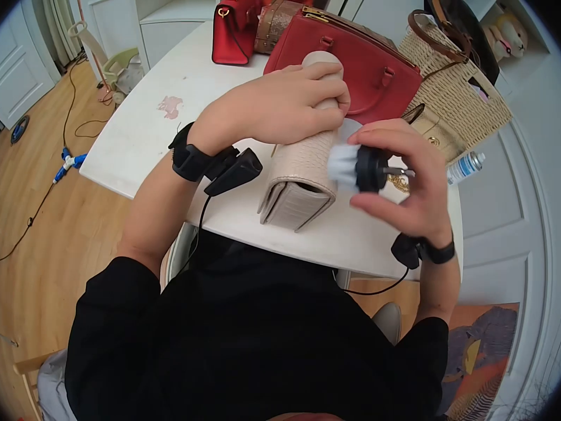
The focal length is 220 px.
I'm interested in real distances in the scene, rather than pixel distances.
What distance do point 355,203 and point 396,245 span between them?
4.75 inches

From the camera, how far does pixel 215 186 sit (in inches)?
9.28

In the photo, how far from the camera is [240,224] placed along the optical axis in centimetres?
31.5

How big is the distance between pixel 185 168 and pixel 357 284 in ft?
4.080

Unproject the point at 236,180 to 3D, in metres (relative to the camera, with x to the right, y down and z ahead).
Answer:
(-0.048, -0.032, 0.228)

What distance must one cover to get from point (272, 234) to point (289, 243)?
0.029 m

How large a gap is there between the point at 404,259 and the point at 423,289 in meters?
0.146

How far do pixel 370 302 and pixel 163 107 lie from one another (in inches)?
52.74

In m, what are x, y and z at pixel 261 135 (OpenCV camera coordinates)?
(-0.016, -0.065, 0.177)

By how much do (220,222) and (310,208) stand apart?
15.3cm

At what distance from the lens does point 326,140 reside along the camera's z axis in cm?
19.4

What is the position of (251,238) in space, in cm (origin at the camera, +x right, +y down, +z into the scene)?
(-4.2, 4.2, 31.6)

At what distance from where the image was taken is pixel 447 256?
0.686ft

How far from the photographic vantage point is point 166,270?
482 mm

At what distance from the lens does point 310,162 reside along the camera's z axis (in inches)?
7.15

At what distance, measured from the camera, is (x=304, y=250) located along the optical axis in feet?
1.074

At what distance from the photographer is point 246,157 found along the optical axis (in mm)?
213

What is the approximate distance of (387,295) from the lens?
112.4 cm
